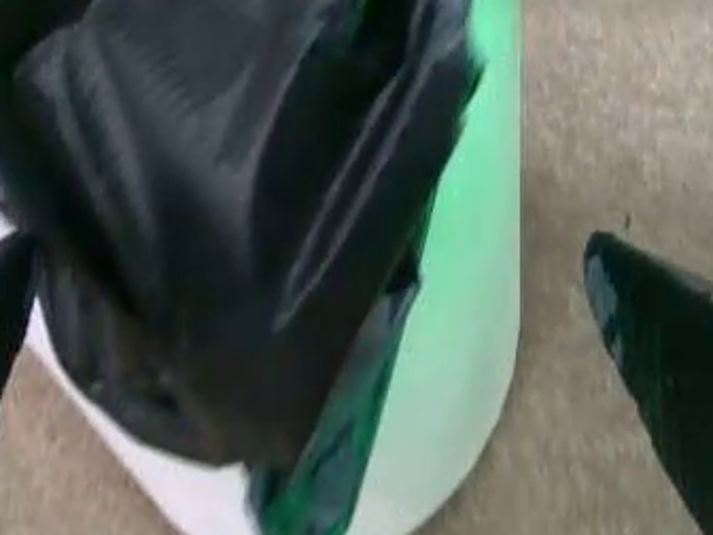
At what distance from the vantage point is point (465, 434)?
284 millimetres

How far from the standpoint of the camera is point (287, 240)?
0.10m

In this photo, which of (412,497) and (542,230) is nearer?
(412,497)

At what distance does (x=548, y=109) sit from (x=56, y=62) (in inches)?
14.30

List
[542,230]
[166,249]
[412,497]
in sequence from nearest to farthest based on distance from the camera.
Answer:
1. [166,249]
2. [412,497]
3. [542,230]

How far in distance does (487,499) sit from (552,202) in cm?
13.9

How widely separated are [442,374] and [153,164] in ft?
0.50

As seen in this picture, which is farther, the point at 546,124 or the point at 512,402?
the point at 546,124

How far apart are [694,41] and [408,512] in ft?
0.93

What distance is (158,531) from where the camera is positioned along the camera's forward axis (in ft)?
1.10

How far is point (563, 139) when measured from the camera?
0.41 meters

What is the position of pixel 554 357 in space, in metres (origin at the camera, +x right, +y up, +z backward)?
(0.092, -0.032, -0.341)

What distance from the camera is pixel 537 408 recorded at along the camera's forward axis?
12.95 inches

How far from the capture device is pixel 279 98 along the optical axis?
0.324ft

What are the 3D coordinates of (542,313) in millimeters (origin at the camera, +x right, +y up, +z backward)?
(90, -17, -354)

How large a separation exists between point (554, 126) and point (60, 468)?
0.32m

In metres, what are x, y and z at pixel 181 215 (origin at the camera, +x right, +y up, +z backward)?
(-0.027, 0.006, -0.104)

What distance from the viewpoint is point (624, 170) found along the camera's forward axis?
390 millimetres

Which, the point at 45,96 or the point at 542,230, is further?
the point at 542,230

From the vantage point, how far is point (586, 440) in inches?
12.47

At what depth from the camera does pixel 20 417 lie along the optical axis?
0.39 metres

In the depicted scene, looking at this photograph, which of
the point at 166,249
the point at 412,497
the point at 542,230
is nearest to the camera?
the point at 166,249
